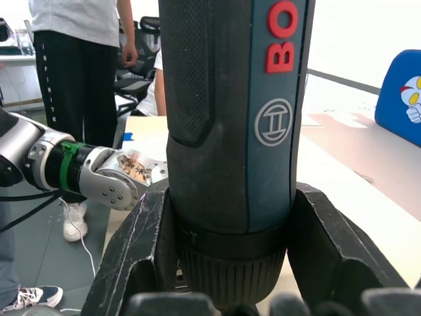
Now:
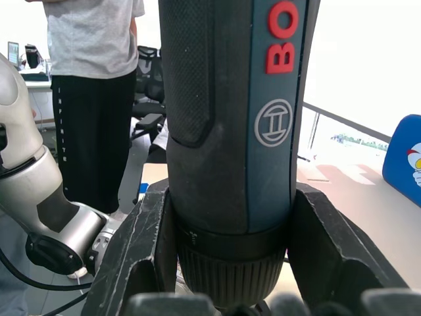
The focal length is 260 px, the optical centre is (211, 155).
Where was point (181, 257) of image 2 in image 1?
on the gripper
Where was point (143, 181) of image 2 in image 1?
[126, 131]
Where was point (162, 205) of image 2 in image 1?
on the gripper
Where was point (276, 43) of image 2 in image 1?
on the gripper
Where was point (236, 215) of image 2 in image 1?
on the gripper
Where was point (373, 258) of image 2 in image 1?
on the gripper
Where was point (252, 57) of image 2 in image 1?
on the gripper
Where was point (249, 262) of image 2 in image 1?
on the gripper
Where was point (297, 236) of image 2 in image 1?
on the gripper
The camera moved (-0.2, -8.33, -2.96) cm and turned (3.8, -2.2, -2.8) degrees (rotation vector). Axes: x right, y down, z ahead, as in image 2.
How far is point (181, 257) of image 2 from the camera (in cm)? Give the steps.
Match in image 1: it moves with the camera, so can't triangulate
Estimated depth ~ 8.2 cm
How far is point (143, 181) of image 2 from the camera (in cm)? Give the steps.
Match in image 1: (126, 131)
Lens distortion: small
Corrected for the turn = (126, 131) rotated by (-3.8, 2.2, 2.8) degrees = (138, 145)
Disparity in y = 145 - 181 = -36 px
Pixels from centre = 145 - 155 = -10 px
Depth = (focal length * move down - pixels from centre * move ahead) / disparity = (260 * (-8.33) - (-10) * (-2.96)) / (-36) = (-2165.8 - 29.6) / (-36) = -2195.4 / (-36) = 61.0 cm
